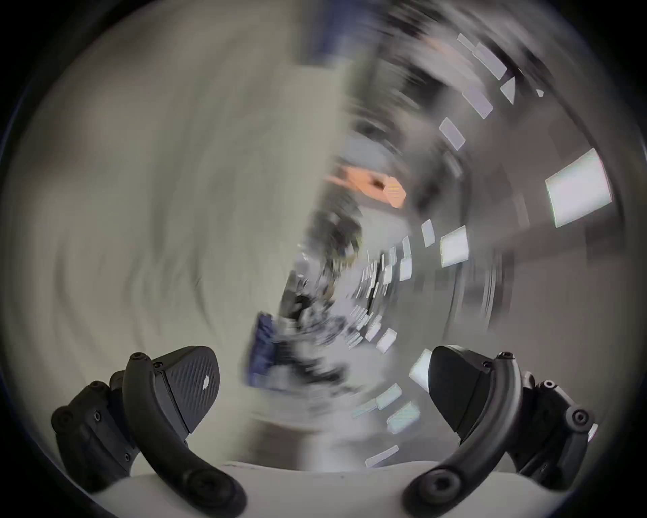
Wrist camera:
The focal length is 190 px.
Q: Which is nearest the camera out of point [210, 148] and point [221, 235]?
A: point [210, 148]
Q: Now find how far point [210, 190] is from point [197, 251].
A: 11.2 centimeters
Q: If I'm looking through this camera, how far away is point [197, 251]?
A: 30.2 centimeters
